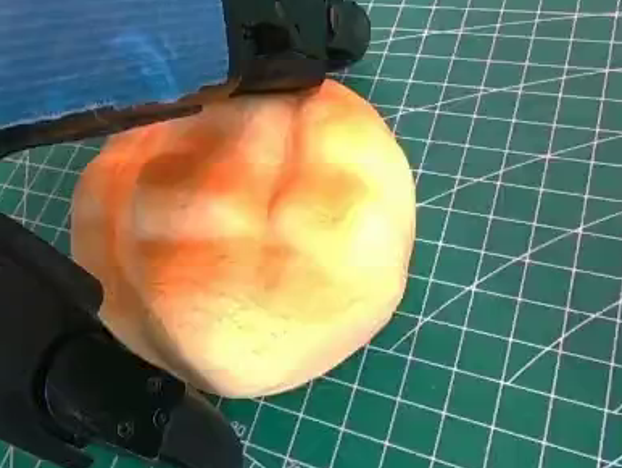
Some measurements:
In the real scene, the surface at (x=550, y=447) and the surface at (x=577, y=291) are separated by 3.5 cm, point to point.
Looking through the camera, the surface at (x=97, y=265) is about 13.2 cm away.
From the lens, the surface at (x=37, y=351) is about 8.1 cm away.
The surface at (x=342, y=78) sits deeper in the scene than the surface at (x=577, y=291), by 4.3 cm.
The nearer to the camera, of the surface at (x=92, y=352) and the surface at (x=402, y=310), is the surface at (x=92, y=352).
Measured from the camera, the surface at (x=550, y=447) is 13.3 cm away.
